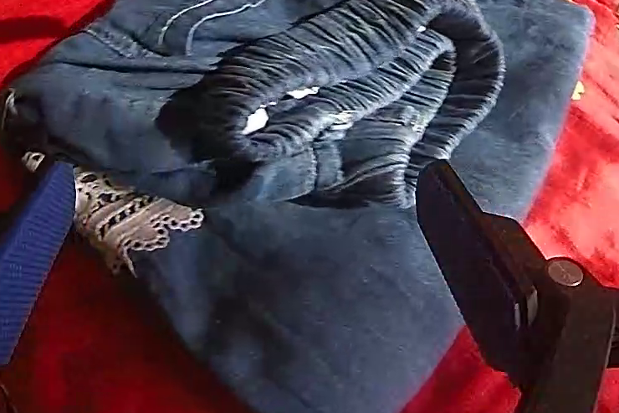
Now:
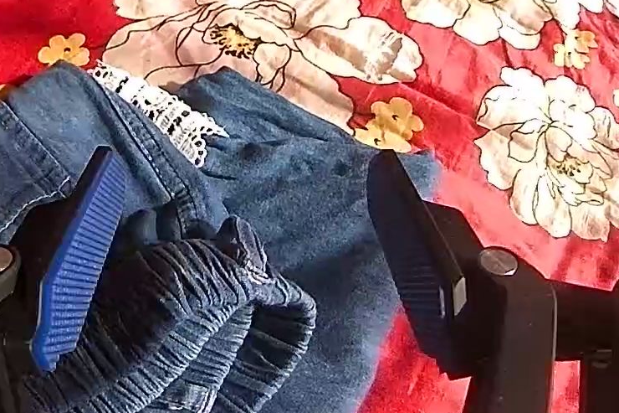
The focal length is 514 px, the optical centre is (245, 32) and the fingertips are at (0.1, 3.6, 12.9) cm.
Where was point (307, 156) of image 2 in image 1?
out of view
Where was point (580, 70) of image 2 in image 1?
out of view
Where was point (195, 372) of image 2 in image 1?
[413, 95]
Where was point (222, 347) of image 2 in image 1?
[433, 83]
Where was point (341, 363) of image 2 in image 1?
[523, 143]
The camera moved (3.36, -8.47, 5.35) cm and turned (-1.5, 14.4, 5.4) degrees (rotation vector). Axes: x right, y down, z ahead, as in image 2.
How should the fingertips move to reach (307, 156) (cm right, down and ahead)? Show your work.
Match in image 1: out of view, so can't triangulate
Estimated depth ≈ 20.7 cm
Right of the camera = (x - centre x) · depth / focal length = (307 - 245) · 20.7 / 514 = 2.5 cm
Down from the camera = (y - centre y) · depth / focal length = (156 - 32) · 20.7 / 514 = 5.0 cm
From the fingertips = (right, down, depth) - fingertips = (2.5, 5.0, 20.7) - (0.1, 3.6, 12.9) = (2.4, 1.4, 7.8) cm
Between the fingers? no
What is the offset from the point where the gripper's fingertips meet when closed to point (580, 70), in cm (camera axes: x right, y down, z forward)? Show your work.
Match in image 1: out of view, so can't triangulate
Estimated depth ≈ 28.1 cm
Right of the camera ≈ 21.8 cm
Down from the camera ≈ 2.5 cm
From the fingertips = (right, down, depth) - fingertips = (21.8, 2.5, 28.1) - (0.1, 3.6, 12.9) = (21.7, -1.1, 15.2) cm
Between the fingers? no
